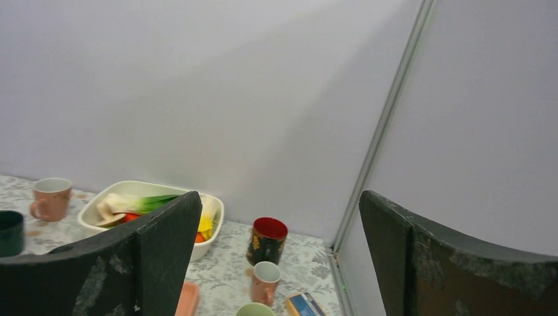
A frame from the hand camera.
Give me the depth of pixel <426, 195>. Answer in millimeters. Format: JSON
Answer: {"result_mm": 621}
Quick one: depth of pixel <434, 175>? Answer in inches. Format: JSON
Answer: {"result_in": 24.0}
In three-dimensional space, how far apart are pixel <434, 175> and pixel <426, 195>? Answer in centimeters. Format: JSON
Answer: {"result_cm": 4.8}
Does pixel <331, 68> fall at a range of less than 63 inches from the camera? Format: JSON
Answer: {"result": true}
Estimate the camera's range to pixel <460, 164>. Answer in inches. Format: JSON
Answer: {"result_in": 21.3}
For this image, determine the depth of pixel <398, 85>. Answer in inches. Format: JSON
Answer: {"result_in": 33.1}
